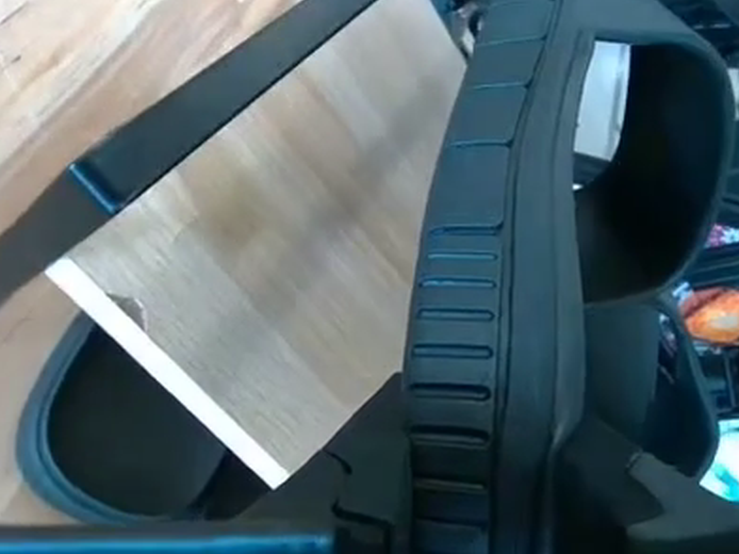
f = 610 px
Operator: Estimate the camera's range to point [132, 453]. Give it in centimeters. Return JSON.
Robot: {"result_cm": 25.7}
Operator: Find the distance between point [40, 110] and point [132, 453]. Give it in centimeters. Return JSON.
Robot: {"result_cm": 16.2}
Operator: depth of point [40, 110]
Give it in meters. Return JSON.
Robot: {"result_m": 0.293}
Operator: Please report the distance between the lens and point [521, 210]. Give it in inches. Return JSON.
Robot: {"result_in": 3.5}
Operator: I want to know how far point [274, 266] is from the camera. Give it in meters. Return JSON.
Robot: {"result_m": 0.168}
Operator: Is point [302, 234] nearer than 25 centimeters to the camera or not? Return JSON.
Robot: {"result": true}
